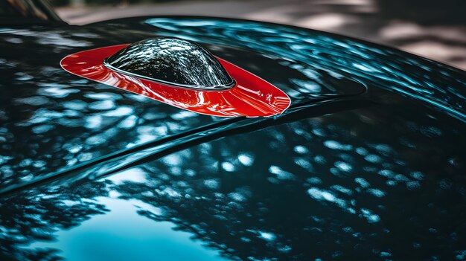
**Question:** Compute the depth of the hood scoop located at x=172, y=65 in camera coordinates. Use feet. Number only.
**Answer:** 4.6

